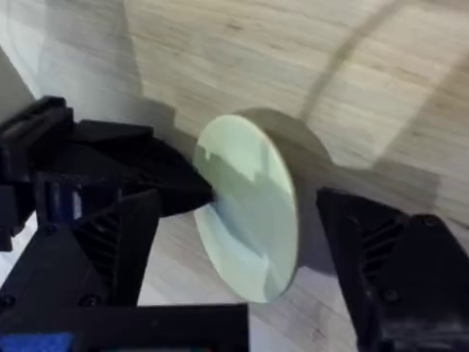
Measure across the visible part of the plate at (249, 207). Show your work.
Physical size: about 11.4 cm
Opposite edges: (237, 115), (254, 301)
Size in pixels = sqrt((254 - 237)^2 + (301 - 115)^2) = 187 px
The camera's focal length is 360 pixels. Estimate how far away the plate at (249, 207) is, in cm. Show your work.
Distance = focal length * physical size / size in pixels = 360 * 11.4 / 187 = 21.9 cm
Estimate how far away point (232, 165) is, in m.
0.22
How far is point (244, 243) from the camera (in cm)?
22.5
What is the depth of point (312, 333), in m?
0.25
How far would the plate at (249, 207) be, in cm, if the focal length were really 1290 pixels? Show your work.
Distance = focal length * physical size / size in pixels = 1290 * 11.4 / 187 = 78.6 cm
